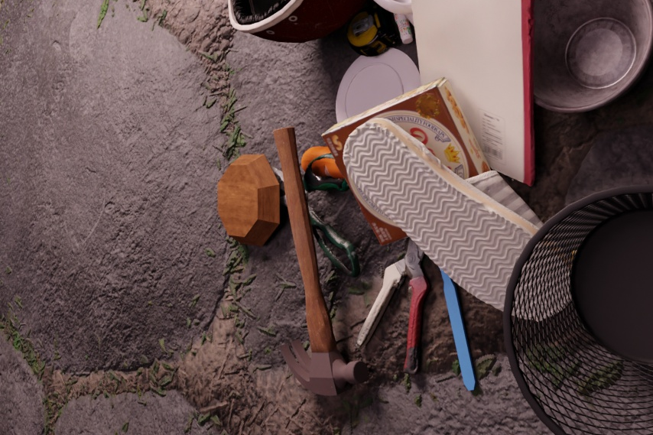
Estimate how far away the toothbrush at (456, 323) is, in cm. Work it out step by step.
Opposite edges: (446, 274), (471, 391)
Physical size parallel to the image plane ≈ 13.1 cm
Apparent size = √((471 - 446)² + (391 - 274)²) = 120 px
Focal length ≈ 700 px
Depth = focal length · physical size / apparent size = 700 · 13.1 / 120 = 76.4 cm
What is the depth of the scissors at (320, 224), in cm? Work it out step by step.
Opposite edges: (272, 170), (357, 257)
Physical size parallel to the image plane ≈ 15.3 cm
Apparent size = √((357 - 272)² + (257 - 170)²) = 122 px
Depth = focal length · physical size / apparent size = 700 · 15.3 / 122 = 87.8 cm
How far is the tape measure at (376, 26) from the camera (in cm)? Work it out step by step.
Opposite edges: (345, 31), (398, 31)
Physical size parallel to the image plane ≈ 6.5 cm
Apparent size = 398 - 345 = 53 px
Depth = focal length · physical size / apparent size = 700 · 6.5 / 53 = 85.8 cm
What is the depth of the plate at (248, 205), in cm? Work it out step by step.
Opposite edges: (248, 154), (249, 245)
Physical size parallel to the image plane ≈ 12.3 cm
Apparent size = √((249 - 248)² + (245 - 154)²) = 91 px
Depth = focal length · physical size / apparent size = 700 · 12.3 / 91 = 94.6 cm
